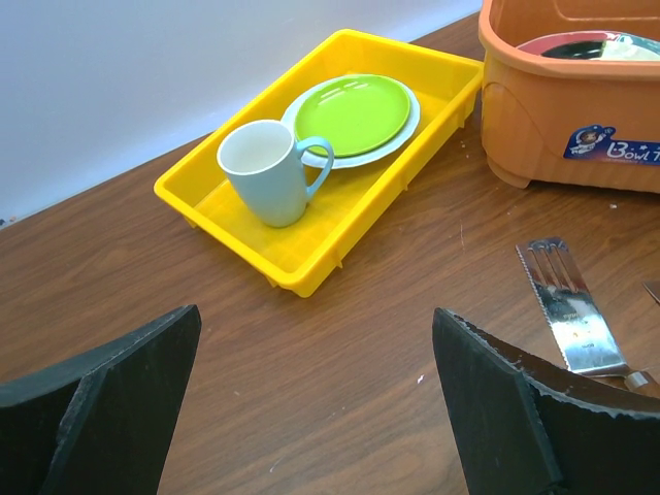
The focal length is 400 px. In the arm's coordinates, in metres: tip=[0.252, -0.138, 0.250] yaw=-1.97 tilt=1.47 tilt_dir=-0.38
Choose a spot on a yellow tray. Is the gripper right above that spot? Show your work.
Yellow tray: at (365, 198)
Going straight down, the gripper lands at: (382, 440)
Offset right in the picture ≈ 0.006 m (measured in the arm's xy plane; from this camera angle, the point appears left of the landing spot)
Offset up in the picture ≈ 0.214 m
Picture right, in the arm's axes = (cos(yaw), sin(yaw)) = (cos(-1.97), sin(-1.97)) = (-0.389, -0.921)
Picture up, in the arm's axes = (-sin(yaw), cos(yaw)) = (0.921, -0.389)
Move = offset right × picture right + offset up × picture up = 0.006 × (-0.389, -0.921) + 0.214 × (0.921, -0.389) = (0.195, -0.089) m
Target = tip + move = (0.252, -0.138) + (0.195, -0.089) = (0.447, -0.227) m
Distance to move = √(0.195² + (-0.089)²) = 0.214 m
Lined up (within 0.02 m)? 0.214 ≥ 0.02, so no
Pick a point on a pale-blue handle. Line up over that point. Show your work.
Pale-blue handle: at (312, 141)
Going straight down, the gripper lands at: (382, 440)
Offset right in the picture ≈ -0.039 m
Offset up in the picture ≈ 0.266 m
Picture right, in the arm's axes = (cos(yaw), sin(yaw)) = (cos(-1.97), sin(-1.97)) = (-0.389, -0.921)
Picture up, in the arm's axes = (-sin(yaw), cos(yaw)) = (0.921, -0.389)
Move = offset right × picture right + offset up × picture up = -0.039 × (-0.389, -0.921) + 0.266 × (0.921, -0.389) = (0.260, -0.068) m
Target = tip + move = (0.252, -0.138) + (0.260, -0.068) = (0.512, -0.206) m
Distance to move = √(0.260² + (-0.068)²) = 0.269 m
Lined up before moving (within 0.02 m)? 0.269 ≥ 0.02, so no
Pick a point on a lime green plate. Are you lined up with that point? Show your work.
Lime green plate: at (358, 112)
Going straight down, the gripper lands at: (382, 440)
Offset right in the picture ≈ 0.004 m
Offset up in the picture ≈ 0.376 m
Picture right, in the arm's axes = (cos(yaw), sin(yaw)) = (cos(-1.97), sin(-1.97)) = (-0.389, -0.921)
Picture up, in the arm's axes = (-sin(yaw), cos(yaw)) = (0.921, -0.389)
Move = offset right × picture right + offset up × picture up = 0.004 × (-0.389, -0.921) + 0.376 × (0.921, -0.389) = (0.345, -0.150) m
Target = tip + move = (0.252, -0.138) + (0.345, -0.150) = (0.597, -0.288) m
Distance to move = √(0.345² + (-0.150)²) = 0.376 m
Lined up (within 0.02 m)? 0.376 ≥ 0.02, so no
